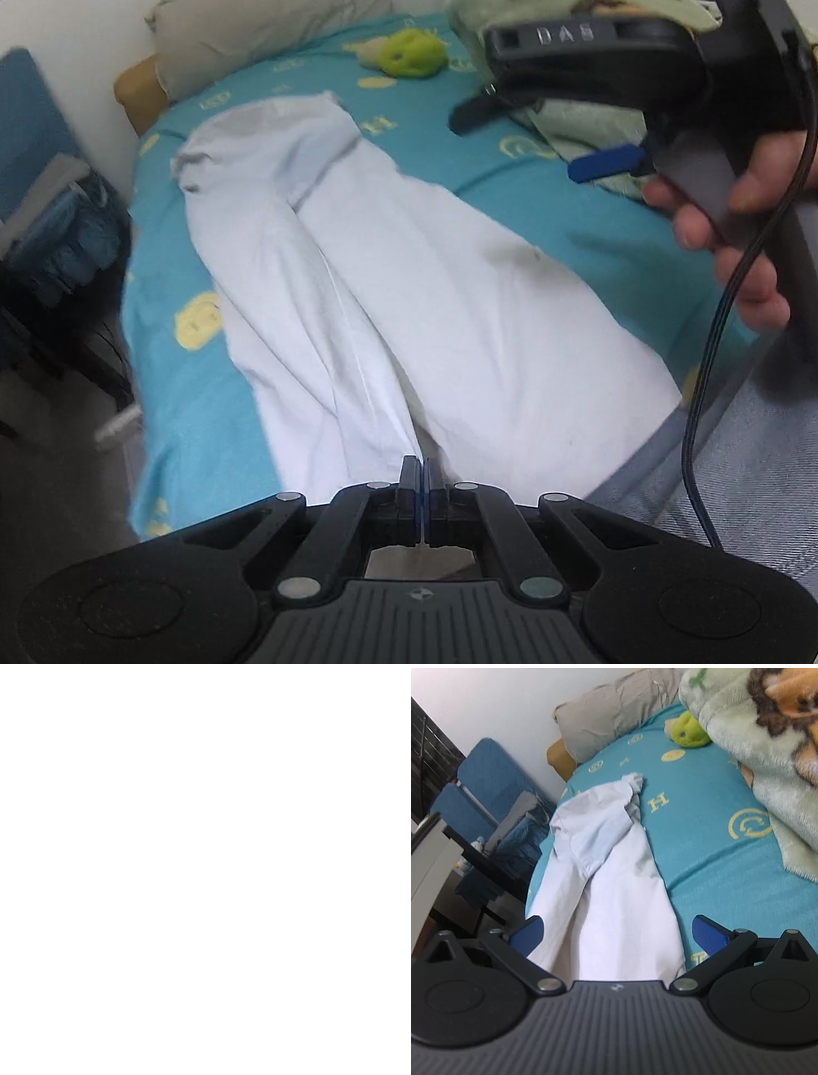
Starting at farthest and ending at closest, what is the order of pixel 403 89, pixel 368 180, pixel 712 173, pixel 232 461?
pixel 403 89
pixel 368 180
pixel 232 461
pixel 712 173

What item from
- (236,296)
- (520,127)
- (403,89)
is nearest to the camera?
(236,296)

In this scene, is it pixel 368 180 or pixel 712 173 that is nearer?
pixel 712 173

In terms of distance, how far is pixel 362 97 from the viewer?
25.68 inches

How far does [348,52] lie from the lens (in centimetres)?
85.8

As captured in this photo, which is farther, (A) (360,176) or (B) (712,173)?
(A) (360,176)

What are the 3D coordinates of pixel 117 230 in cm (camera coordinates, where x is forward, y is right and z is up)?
(89.6, -79.4, 29.6)

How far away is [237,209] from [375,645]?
455 mm

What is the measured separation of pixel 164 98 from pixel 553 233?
1.150m

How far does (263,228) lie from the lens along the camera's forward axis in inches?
15.64

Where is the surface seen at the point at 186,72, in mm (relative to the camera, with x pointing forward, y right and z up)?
(850, -612, 731)

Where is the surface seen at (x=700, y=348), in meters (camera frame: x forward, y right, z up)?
(0.290, 0.249, -0.009)

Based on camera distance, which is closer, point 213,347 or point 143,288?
point 213,347

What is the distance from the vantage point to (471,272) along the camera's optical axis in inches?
13.45

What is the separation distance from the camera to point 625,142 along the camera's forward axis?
0.360 m

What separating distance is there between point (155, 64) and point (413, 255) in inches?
44.07

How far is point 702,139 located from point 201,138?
0.599 metres

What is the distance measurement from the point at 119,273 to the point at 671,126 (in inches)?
47.96

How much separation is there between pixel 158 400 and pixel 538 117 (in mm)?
537

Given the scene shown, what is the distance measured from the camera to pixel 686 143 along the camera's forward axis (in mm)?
157

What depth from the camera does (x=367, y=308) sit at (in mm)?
337

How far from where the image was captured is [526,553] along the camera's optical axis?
0.220 ft

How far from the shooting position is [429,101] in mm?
617
